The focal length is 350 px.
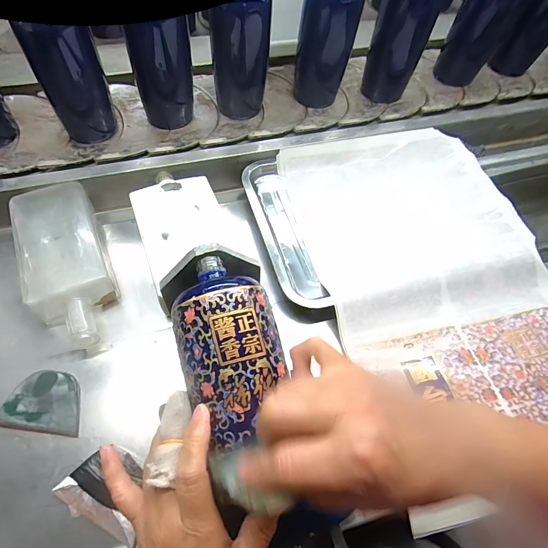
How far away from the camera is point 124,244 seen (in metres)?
0.462

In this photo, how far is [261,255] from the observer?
17.47 inches

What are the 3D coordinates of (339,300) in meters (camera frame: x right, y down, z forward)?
(0.075, 0.033, 0.409)

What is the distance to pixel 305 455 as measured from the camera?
17.1 cm

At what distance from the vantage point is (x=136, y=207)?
1.429ft

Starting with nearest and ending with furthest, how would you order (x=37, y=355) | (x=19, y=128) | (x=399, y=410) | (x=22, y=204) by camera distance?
(x=399, y=410) → (x=37, y=355) → (x=22, y=204) → (x=19, y=128)

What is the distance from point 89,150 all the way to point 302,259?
0.353m

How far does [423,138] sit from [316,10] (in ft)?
0.807

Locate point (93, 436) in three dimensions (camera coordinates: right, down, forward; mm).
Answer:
(-180, 163, 326)

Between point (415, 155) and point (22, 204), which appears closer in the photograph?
point (22, 204)

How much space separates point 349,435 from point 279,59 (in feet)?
2.306

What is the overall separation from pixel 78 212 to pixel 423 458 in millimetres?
446

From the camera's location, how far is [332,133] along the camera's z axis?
1.861ft

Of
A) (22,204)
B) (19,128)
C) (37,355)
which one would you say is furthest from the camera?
(19,128)

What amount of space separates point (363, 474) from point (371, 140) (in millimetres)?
501

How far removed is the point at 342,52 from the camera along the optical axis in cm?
54.6

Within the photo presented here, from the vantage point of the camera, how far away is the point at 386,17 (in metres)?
0.553

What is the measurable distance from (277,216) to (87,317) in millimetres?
277

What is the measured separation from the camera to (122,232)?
47.5 cm

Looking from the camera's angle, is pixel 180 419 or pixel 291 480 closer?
pixel 291 480

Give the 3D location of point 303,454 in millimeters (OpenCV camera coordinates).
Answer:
(14, 92, 171)

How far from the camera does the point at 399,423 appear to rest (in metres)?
0.183

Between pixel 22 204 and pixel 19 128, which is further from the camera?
pixel 19 128
